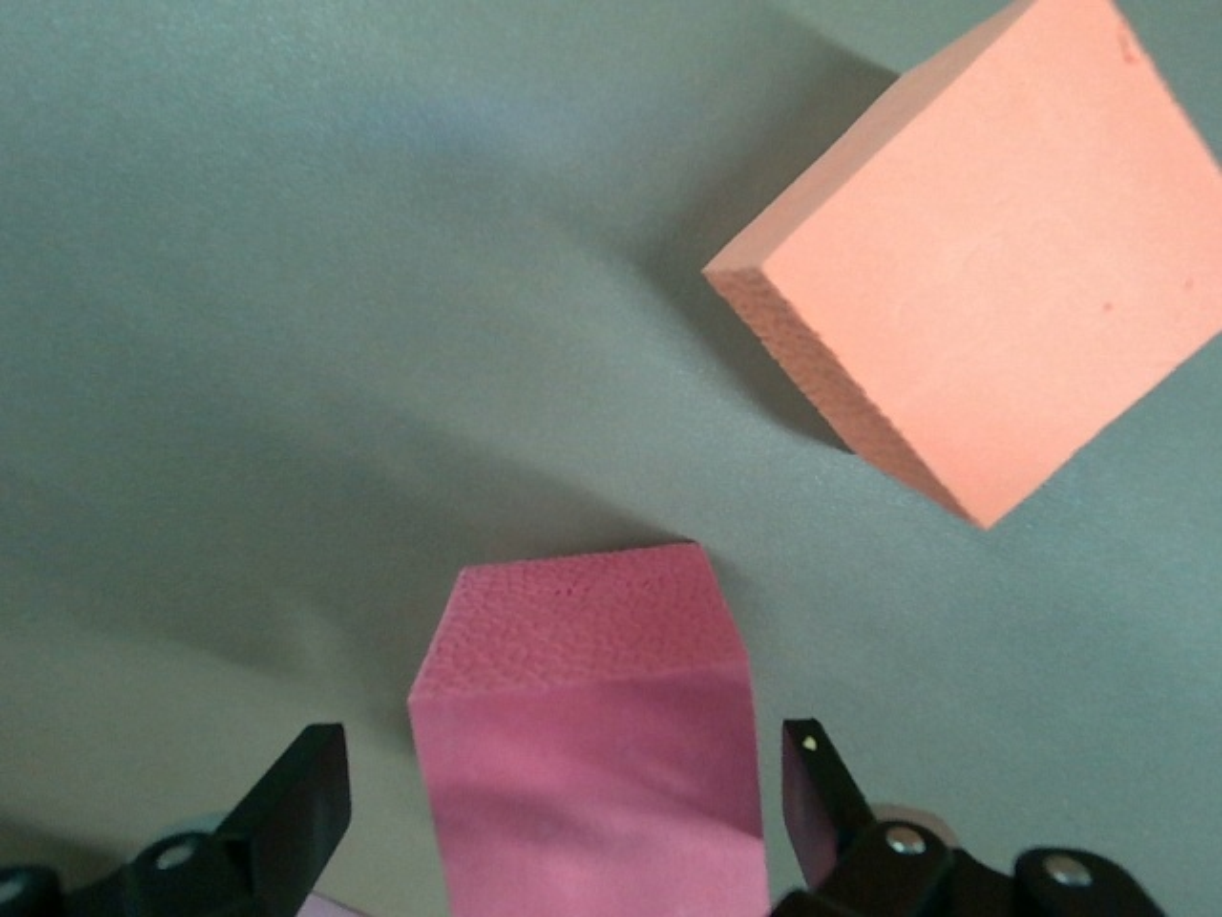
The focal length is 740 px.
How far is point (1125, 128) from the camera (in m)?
0.11
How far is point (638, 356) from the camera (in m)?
0.17
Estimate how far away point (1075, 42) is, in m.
0.11
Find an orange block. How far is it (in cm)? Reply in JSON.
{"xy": [990, 268], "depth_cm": 11.4}
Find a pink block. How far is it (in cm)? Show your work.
Position in the image: (583, 721)
Edges: (419, 757), (752, 727)
Apparent size = √((752 − 419)² + (757 − 727)²) = 334 px
Actual size ≈ 5.8 cm
Depth = focal length × actual size ÷ apparent size = 740 × 5.8 ÷ 334 = 12.9 cm
